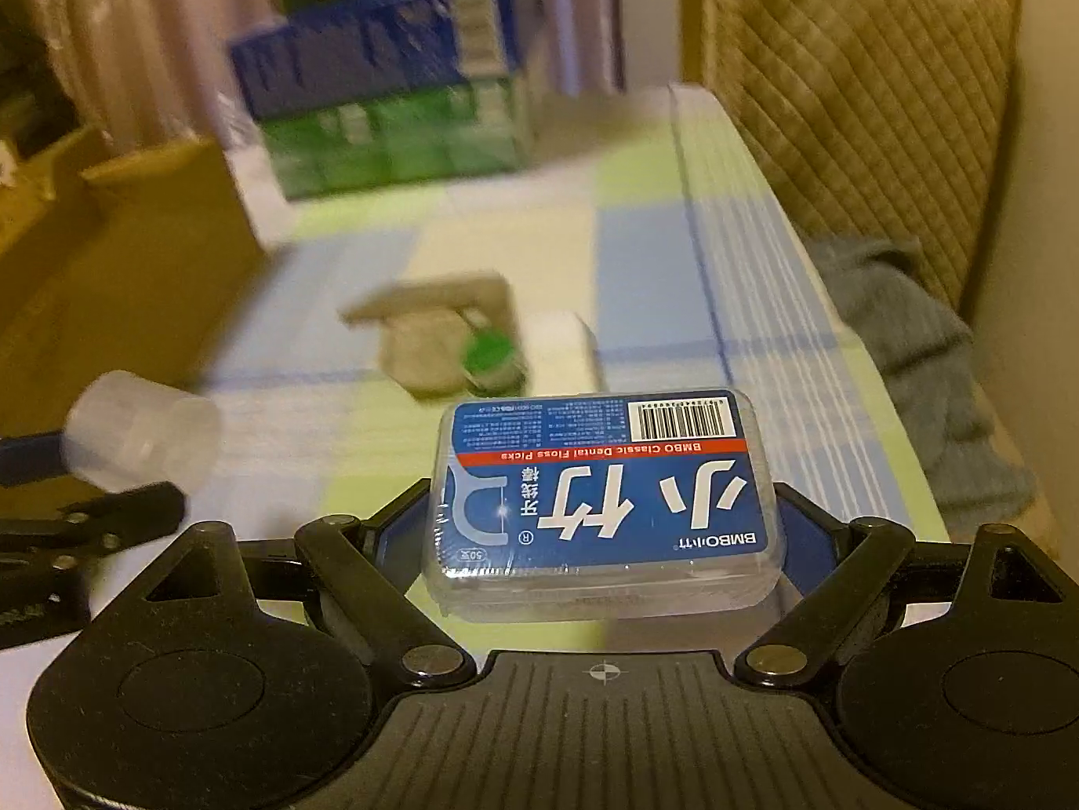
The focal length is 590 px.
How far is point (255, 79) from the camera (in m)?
0.434
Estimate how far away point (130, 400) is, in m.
0.164
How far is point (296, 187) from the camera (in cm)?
52.0
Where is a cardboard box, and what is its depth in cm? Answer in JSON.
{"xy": [385, 42], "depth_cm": 42.4}
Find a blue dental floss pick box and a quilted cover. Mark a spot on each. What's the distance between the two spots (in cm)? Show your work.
Blue dental floss pick box: at (576, 506), depth ≈ 11.6 cm
Quilted cover: at (860, 71), depth ≈ 59.0 cm
Offset in the image plane ≈ 47.4 cm
Depth offset = 59.0 − 11.6 = 47.4 cm
Distance = √(offset in the image plane² + depth offset²) = √(47.4² + 47.4²) = 67.0 cm
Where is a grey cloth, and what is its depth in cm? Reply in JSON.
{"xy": [917, 340], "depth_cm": 61.0}
